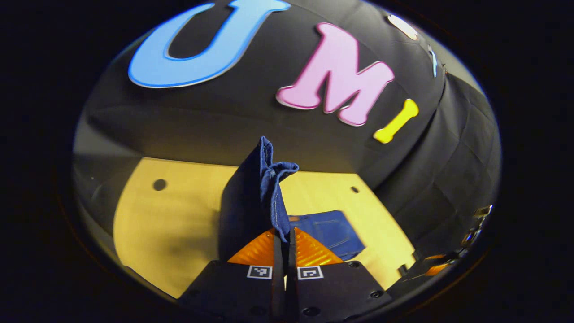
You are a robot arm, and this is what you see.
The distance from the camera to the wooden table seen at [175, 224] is 0.27 m.
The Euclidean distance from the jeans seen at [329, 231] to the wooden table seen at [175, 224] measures 0.46 m.
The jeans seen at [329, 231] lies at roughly 0.40 m from the camera.
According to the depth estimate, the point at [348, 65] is 0.27 m from the camera.
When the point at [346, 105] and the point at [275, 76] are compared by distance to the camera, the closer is the point at [275, 76].
